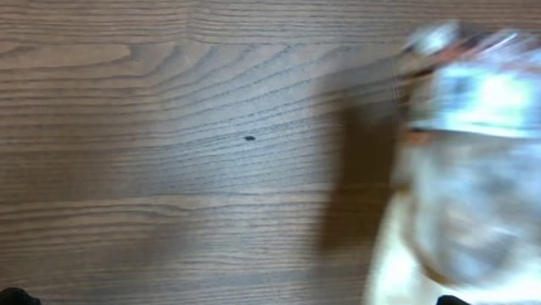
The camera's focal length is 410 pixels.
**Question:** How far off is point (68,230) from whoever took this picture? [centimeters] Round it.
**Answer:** 31

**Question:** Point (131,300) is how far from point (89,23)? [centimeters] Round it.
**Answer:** 22

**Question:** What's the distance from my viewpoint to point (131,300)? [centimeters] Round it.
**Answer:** 32

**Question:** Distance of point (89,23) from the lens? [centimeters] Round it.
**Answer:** 31

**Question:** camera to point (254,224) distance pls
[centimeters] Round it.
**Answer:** 34

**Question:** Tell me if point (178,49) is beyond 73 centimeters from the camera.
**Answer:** no

